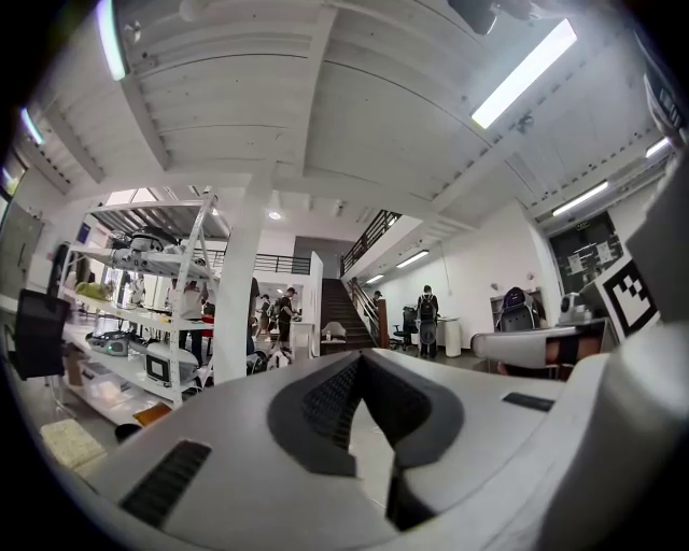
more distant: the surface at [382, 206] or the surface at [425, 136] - The surface at [382, 206].
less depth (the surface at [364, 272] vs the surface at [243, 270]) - The surface at [243, 270].
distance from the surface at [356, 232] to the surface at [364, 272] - 3.11 m.
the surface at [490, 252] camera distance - 2.29 m.
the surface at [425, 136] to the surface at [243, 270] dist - 2.08 m.
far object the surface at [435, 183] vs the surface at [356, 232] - The surface at [356, 232].
